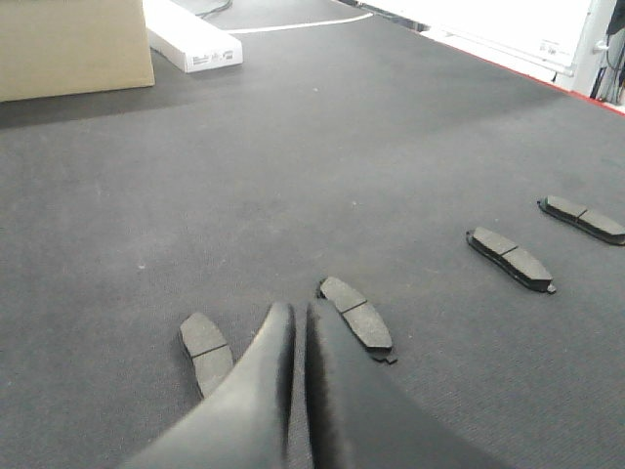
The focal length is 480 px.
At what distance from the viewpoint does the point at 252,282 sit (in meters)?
0.507

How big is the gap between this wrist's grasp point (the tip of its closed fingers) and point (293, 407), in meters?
0.297

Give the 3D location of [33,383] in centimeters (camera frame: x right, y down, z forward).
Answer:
(-22.0, 14.1, 40.2)

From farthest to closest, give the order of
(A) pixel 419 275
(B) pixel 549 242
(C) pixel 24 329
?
(B) pixel 549 242
(A) pixel 419 275
(C) pixel 24 329

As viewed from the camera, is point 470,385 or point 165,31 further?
point 165,31

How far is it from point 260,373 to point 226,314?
397mm

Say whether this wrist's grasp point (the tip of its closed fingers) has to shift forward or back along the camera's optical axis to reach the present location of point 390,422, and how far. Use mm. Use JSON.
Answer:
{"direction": "back", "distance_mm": 51}

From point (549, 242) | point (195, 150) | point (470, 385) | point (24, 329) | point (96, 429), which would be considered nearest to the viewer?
point (96, 429)

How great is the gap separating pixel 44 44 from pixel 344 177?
1.943ft

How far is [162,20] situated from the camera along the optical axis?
3.969ft

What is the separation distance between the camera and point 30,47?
33.39 inches

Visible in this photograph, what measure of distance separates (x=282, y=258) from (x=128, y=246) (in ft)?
0.581

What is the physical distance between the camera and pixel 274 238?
1.864 ft

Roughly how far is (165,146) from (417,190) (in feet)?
1.290

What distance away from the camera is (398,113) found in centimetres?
88.8

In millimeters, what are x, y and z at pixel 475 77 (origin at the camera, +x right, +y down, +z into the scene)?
(383, -297, 1057)

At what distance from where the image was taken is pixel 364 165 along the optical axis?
71.9 cm

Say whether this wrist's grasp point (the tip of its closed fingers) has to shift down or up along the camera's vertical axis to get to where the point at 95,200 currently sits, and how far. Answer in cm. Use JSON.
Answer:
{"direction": "up", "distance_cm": 4.6}

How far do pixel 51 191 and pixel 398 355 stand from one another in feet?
1.633

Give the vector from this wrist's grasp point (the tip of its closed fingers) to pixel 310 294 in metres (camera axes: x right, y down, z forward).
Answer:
(0.010, 0.053, 0.373)

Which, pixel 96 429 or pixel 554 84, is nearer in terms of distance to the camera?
pixel 96 429

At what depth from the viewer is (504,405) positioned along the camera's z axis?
1.296 ft

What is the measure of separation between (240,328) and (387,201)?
0.282 metres

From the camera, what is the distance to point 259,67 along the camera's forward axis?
42.79 inches

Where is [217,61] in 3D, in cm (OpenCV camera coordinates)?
(-18.1, -33.6, 106.3)

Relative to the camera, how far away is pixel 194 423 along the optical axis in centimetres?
6.9
